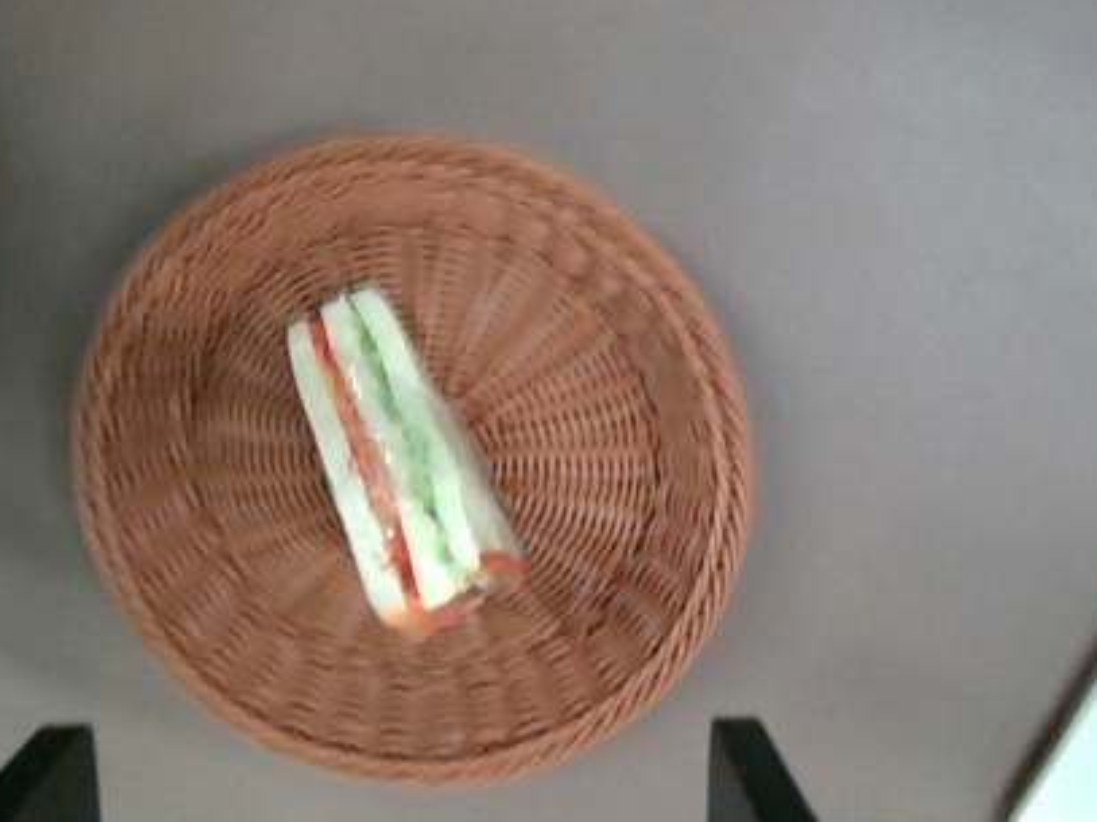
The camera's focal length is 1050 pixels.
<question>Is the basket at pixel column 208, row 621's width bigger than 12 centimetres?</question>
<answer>yes</answer>
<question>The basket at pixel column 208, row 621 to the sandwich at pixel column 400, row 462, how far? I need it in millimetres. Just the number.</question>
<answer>158</answer>
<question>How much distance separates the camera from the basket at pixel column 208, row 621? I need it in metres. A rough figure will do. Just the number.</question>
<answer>0.50</answer>
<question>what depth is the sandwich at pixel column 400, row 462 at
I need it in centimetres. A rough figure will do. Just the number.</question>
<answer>41</answer>
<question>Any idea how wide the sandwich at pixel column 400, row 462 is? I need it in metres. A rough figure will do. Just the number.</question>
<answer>0.06</answer>
